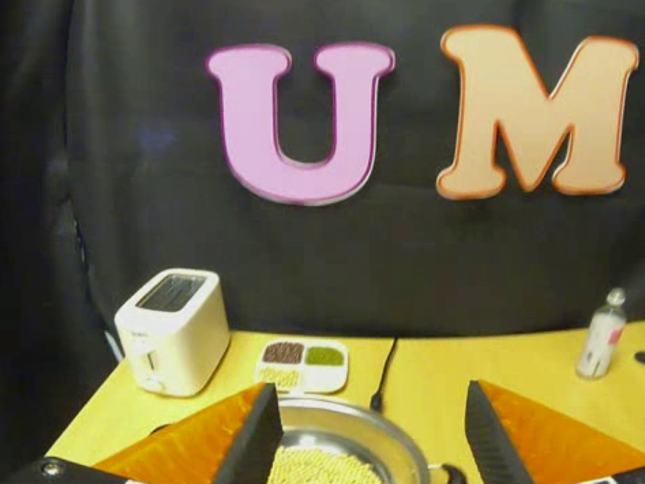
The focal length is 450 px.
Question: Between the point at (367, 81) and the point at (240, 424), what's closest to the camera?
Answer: point at (240, 424)

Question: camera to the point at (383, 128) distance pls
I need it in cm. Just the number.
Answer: 63.7

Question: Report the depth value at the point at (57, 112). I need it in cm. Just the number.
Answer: 68.9

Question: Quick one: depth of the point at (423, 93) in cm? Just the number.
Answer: 60.6

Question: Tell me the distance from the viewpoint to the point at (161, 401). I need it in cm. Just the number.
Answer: 61.8

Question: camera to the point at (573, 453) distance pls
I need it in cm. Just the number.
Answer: 8.2

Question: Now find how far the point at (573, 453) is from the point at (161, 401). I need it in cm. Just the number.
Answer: 66.3

